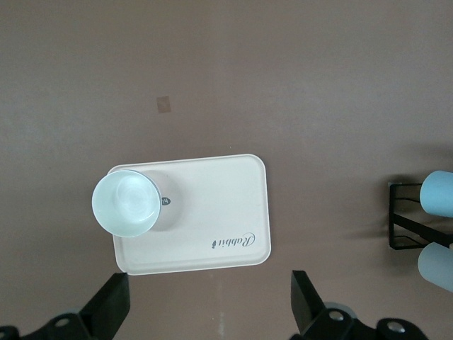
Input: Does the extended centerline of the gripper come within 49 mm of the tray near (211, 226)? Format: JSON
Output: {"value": false}
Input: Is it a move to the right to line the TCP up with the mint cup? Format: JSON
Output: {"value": false}
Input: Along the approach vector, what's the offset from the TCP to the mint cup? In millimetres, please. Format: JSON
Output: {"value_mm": 355}
